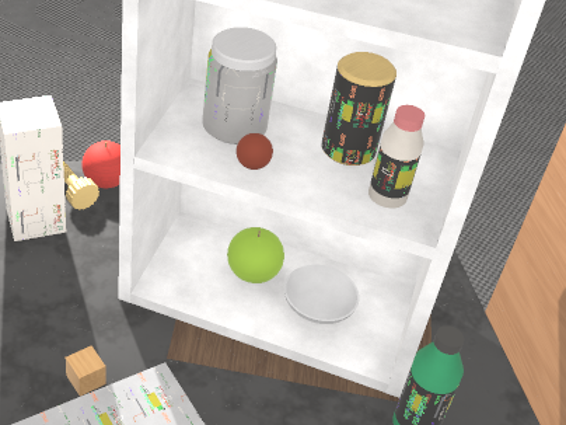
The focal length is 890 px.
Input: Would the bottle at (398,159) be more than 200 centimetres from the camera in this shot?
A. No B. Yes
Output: A
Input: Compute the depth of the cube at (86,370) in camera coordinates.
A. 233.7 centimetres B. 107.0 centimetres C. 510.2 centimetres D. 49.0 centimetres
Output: B
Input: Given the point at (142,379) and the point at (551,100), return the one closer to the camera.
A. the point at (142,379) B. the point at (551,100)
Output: A
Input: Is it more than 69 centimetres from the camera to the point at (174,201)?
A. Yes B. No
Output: A
